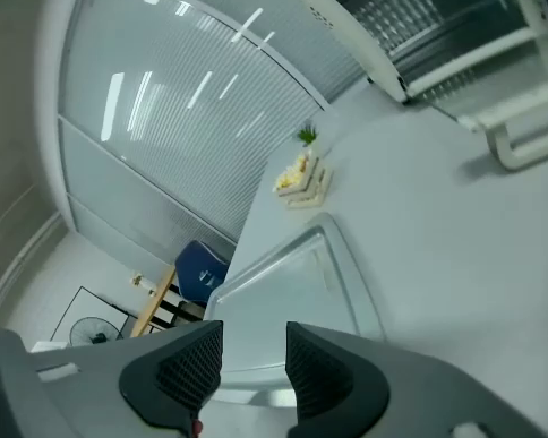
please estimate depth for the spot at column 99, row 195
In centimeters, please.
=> Looks like 117.4 cm.
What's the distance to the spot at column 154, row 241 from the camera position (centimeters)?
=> Estimated at 152.9 cm.
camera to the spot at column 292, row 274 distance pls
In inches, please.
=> Roughly 8.9 in from the viewpoint.
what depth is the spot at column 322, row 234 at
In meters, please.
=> 0.231 m.
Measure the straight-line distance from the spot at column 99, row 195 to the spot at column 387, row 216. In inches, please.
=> About 81.7 in.
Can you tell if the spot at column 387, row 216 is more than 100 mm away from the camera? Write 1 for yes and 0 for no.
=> 1
